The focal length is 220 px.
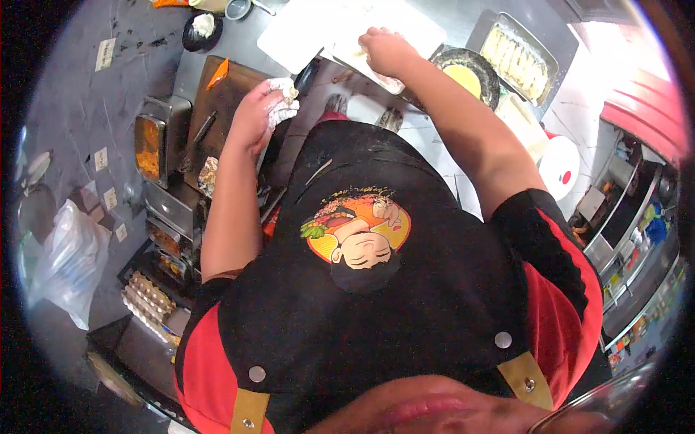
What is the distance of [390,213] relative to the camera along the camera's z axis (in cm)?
25.3

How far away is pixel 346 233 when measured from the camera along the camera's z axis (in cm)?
23.2

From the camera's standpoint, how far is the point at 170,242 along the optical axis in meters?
0.74

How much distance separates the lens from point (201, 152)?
0.63m

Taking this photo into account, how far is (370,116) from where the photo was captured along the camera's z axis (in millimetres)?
1263

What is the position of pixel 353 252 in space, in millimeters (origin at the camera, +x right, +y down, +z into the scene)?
(-1, 40, 215)

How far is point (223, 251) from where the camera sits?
0.34 meters

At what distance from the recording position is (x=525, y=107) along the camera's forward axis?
449 millimetres

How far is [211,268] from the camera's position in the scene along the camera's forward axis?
33.3 cm

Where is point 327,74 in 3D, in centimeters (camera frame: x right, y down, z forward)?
(-17.1, -87.2, 121.6)

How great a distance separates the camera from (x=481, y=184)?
0.941 ft

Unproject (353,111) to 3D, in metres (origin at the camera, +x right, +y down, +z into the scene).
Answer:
(-0.003, -0.616, 1.273)

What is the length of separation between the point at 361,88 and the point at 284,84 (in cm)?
108.5
